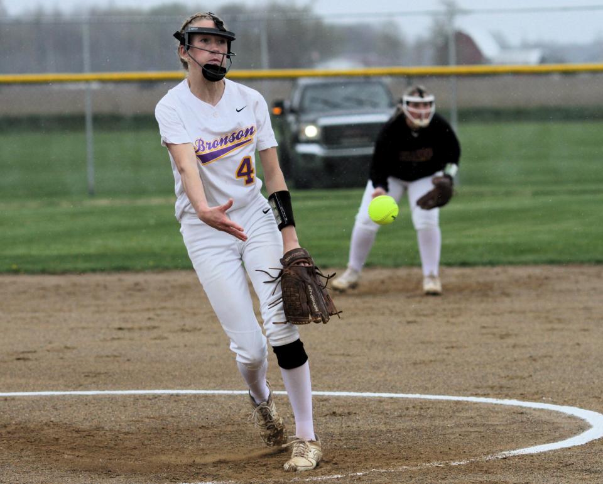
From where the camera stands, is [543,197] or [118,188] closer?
[543,197]

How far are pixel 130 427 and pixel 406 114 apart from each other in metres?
8.09

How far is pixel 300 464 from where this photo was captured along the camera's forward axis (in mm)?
8203

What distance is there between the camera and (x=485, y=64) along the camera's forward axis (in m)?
33.4

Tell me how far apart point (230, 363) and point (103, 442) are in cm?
359

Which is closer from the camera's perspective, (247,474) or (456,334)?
(247,474)

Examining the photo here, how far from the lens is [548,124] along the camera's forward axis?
142 feet

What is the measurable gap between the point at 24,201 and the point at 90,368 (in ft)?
73.6

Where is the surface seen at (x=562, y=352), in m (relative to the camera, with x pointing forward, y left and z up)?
(13.01, -1.64, -0.69)

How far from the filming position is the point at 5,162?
4912cm

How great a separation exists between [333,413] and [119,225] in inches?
687

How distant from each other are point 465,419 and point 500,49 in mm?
23874

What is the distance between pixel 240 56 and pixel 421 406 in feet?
81.7

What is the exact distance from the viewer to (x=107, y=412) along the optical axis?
10.5 m

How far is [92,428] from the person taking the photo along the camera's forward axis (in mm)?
9875

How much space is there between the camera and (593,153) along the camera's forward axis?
43.3m

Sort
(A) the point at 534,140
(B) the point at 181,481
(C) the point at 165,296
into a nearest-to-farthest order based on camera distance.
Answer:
(B) the point at 181,481
(C) the point at 165,296
(A) the point at 534,140

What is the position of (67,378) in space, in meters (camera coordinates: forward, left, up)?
(12.19, 1.38, -0.80)

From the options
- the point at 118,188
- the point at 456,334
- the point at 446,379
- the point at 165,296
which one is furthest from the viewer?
the point at 118,188

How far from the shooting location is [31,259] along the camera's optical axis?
22609 mm

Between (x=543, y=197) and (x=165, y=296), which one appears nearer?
(x=165, y=296)

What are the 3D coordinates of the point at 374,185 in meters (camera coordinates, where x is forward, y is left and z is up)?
(17.48, -0.62, 0.48)

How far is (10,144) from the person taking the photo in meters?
55.3
